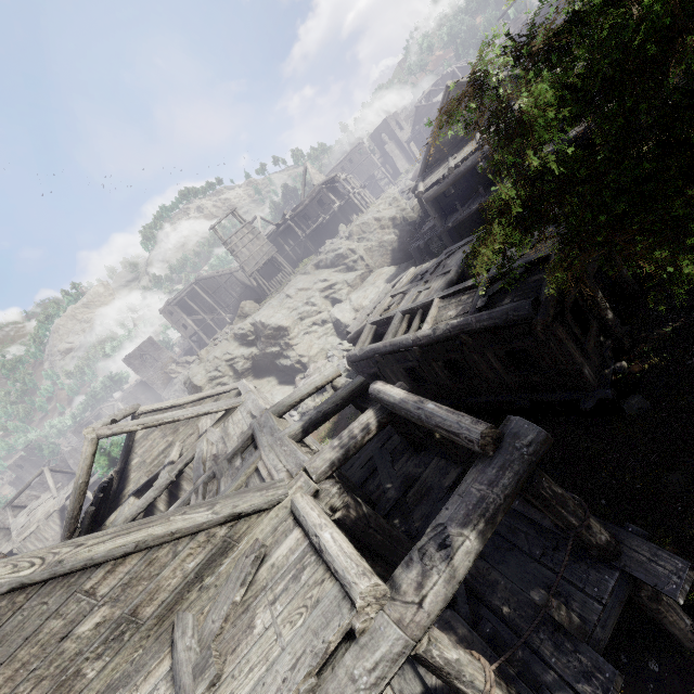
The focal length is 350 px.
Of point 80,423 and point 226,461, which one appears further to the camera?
point 80,423

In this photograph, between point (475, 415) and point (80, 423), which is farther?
point (80, 423)

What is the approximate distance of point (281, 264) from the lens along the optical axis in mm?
34562

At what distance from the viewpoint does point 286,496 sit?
221 inches

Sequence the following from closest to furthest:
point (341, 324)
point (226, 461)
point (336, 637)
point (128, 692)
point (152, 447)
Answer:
point (336, 637)
point (128, 692)
point (226, 461)
point (152, 447)
point (341, 324)

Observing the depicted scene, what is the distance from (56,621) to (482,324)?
10052 millimetres

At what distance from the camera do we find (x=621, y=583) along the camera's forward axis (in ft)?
15.4

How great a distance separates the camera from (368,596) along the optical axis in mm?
3865

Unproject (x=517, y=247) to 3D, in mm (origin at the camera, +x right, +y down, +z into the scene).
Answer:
(3666, -2130, 7449)

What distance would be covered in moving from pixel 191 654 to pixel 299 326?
902 inches

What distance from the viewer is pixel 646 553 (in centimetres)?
461

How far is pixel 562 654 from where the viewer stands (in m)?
4.53

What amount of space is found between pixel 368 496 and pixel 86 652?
5.69 metres

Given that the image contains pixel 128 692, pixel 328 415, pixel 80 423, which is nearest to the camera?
pixel 128 692

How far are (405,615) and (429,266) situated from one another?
51.0 ft

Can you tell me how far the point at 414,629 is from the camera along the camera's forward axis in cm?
379

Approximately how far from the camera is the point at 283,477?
5.88 metres

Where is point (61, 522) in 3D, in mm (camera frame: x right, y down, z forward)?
(-28177, 17270, 34219)

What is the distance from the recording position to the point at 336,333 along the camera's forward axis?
26938 millimetres

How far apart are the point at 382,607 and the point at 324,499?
7.06ft

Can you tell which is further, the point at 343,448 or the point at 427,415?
the point at 343,448

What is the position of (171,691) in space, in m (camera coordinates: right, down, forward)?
(-2.15, 4.24, 4.27)

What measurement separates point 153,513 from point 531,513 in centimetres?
1813
